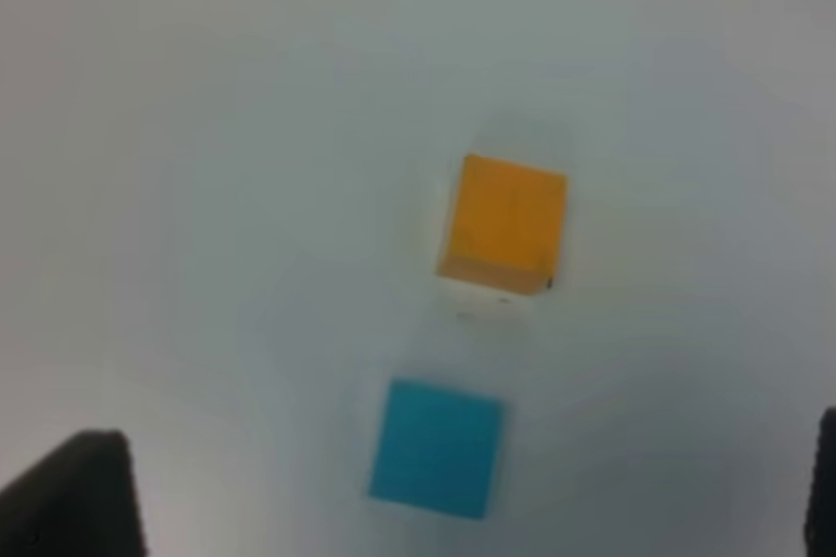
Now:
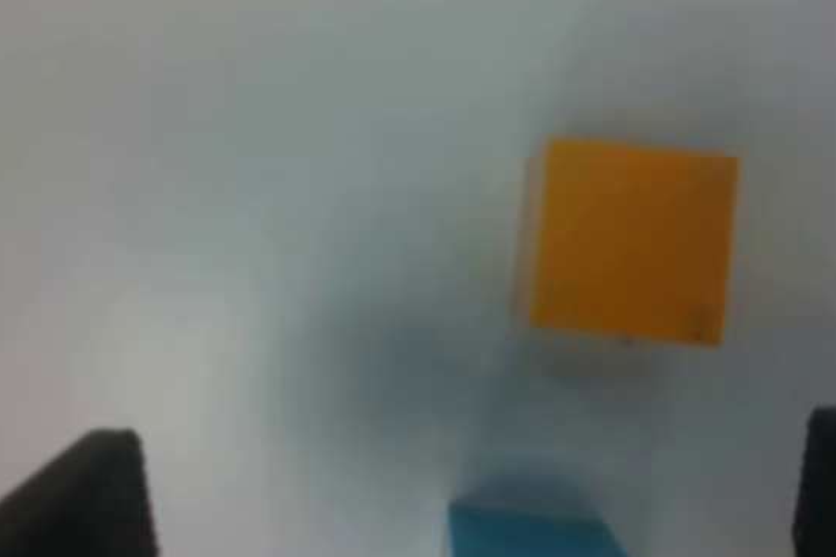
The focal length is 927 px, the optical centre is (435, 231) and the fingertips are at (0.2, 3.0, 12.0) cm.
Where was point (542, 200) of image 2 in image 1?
[460, 185]
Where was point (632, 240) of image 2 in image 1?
[508, 212]
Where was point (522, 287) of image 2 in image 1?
[443, 246]
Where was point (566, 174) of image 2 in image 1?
[475, 173]
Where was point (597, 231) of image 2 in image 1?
[489, 204]
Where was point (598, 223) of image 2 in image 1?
[490, 201]
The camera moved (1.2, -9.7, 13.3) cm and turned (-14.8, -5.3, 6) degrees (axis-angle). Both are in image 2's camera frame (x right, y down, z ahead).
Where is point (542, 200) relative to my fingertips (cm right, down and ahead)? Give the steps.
In image 1: (460, 185)
Lens distortion: small
Without the rotation = (460, 185) rotated by (14.8, 5.3, -6) degrees = (532, -72)
Parallax in y = -72 − 200 = -272 px
Pixels from centre = -72 − 231 = -303 px
Depth = (focal length × move down − pixels from centre × move ahead) ÷ parallax = (927 × (-9.7) − (-303) × 13.3) ÷ (-272) = (-8991.9 − (-4029.9)) ÷ (-272) = -4962 ÷ (-272) = 18.2 cm
Right of the camera = (x − centre x) × depth ÷ focal length = (542 − 435) × 18.2 ÷ 927 = 2.1 cm
Down from the camera = (y − centre y) × depth ÷ focal length = (200 − 231) × 18.2 ÷ 927 = -0.6 cm
From the fingertips = (right, down, depth) − fingertips = (2.1, -0.6, 18.2) − (0.2, 3.0, 12.0) = (1.9, -3.6, 6.2) cm
Would closing now pinch that exact spot? no
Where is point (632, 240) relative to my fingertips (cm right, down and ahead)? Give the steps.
In image 1: (508, 212)
Lens distortion: small
Without the rotation = (508, 212) rotated by (14.8, 5.3, -6) degrees = (585, -49)
Parallax in y = -49 − 240 = -289 px
Pixels from centre = -49 − 231 = -280 px
Depth = (focal length × move down − pixels from centre × move ahead) ÷ parallax = (927 × (-9.7) − (-280) × 13.3) ÷ (-289) = (-8991.9 − (-3724)) ÷ (-289) = -5267.9 ÷ (-289) = 18.2 cm
Right of the camera = (x − centre x) × depth ÷ focal length = (632 − 435) × 18.2 ÷ 927 = 3.9 cm
Down from the camera = (y − centre y) × depth ÷ focal length = (240 − 231) × 18.2 ÷ 927 = 0.2 cm
From the fingertips = (right, down, depth) − fingertips = (3.9, 0.2, 18.2) − (0.2, 3.0, 12.0) = (3.7, -2.8, 6.2) cm
Would closing now pinch that exact spot? no
